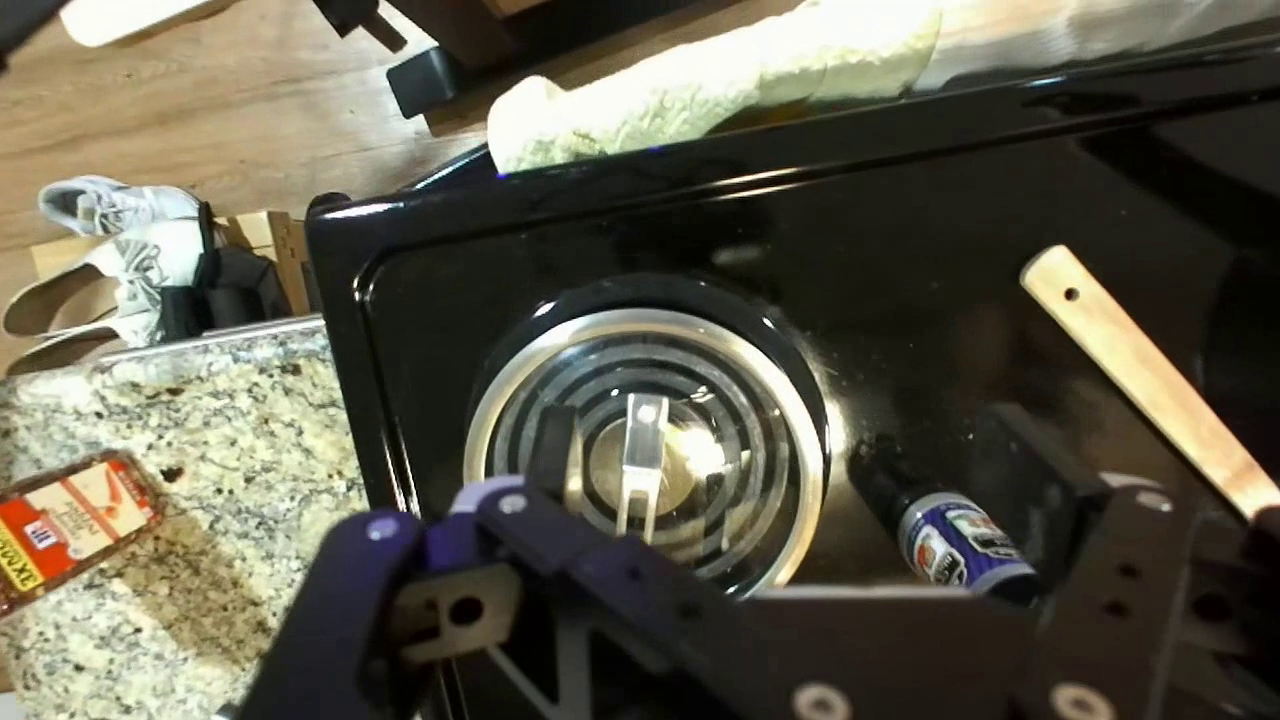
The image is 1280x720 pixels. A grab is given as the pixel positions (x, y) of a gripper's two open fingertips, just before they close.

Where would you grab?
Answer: [[601, 448], [685, 455]]

